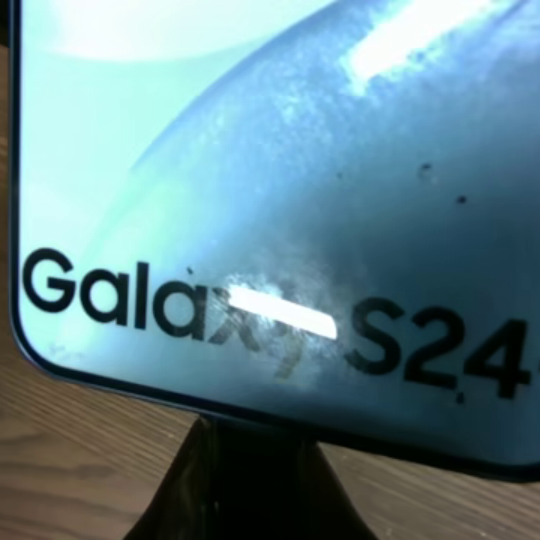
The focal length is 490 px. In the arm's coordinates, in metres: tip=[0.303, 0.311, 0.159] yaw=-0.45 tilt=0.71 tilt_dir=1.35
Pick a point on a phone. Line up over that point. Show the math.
Phone: pixel (336, 185)
Where the gripper would land: (329, 415)
Offset right in the image ≈ 0.017 m
Offset up in the image ≈ 0.033 m
Image right, in the arm's axes = (cos(yaw), sin(yaw)) = (cos(-0.45), sin(-0.45)) = (0.900, -0.435)
Image up, in the arm's axes = (-sin(yaw), cos(yaw)) = (0.435, 0.900)
Move = offset right · image right + offset up · image up = 0.017 · (0.900, -0.435) + 0.033 · (0.435, 0.900) = (0.030, 0.022) m
Goal = tip + move = (0.303, 0.311) + (0.030, 0.022) = (0.333, 0.333) m
Distance to move = √(0.030² + 0.022²) = 0.037 m
Already lined up (within 0.02 m)? 0.037 ≥ 0.02, so no
